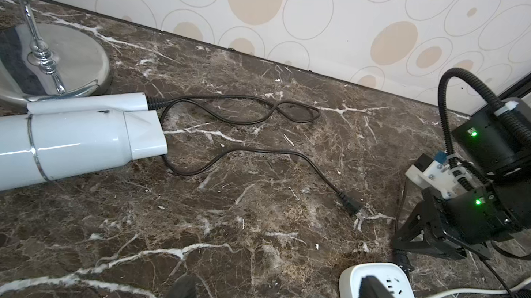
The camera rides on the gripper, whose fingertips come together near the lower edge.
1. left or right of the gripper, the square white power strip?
Right
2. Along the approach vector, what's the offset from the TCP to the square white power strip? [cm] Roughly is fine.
16cm
